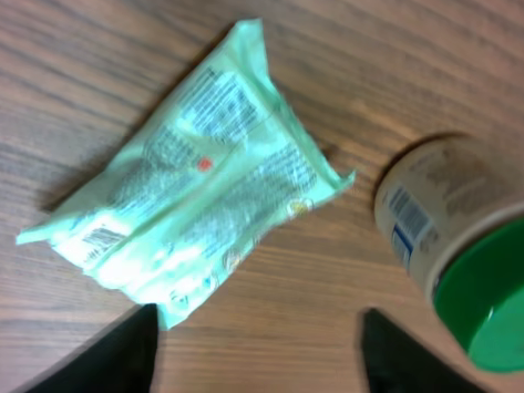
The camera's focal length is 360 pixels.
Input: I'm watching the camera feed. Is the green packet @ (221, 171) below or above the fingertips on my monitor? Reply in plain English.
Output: In the photo, the green packet @ (221, 171) is above the fingertips.
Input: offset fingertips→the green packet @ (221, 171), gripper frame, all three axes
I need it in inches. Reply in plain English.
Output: That's 1in to the left, 1in up and 2in forward.
